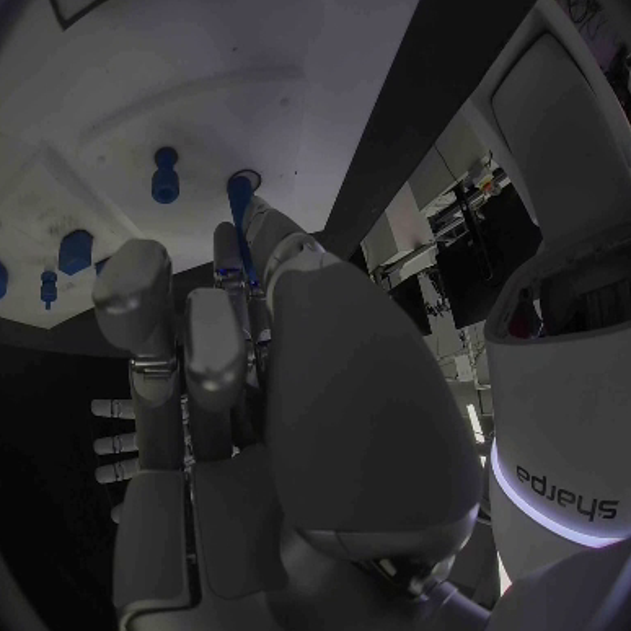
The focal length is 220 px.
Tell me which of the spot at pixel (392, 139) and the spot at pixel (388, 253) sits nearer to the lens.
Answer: spot at pixel (392, 139)
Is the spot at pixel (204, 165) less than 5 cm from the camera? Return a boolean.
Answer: False
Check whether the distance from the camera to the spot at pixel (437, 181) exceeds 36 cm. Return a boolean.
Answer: True
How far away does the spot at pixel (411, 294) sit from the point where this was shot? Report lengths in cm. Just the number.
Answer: 150.5
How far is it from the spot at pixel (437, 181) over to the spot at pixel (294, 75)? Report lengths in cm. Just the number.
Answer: 110.0
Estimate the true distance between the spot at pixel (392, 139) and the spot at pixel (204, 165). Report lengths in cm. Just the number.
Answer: 14.0
